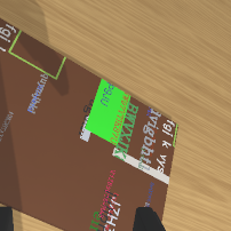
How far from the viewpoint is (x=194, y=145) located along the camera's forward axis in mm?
335

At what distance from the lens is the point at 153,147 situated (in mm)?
286

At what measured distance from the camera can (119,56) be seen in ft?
1.064

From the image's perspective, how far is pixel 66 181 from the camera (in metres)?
0.215

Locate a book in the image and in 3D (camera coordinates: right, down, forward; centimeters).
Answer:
(45,138), at (-6.2, 2.0, 21.9)

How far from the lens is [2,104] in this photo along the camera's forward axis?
8.25 inches

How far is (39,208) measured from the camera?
0.192 metres
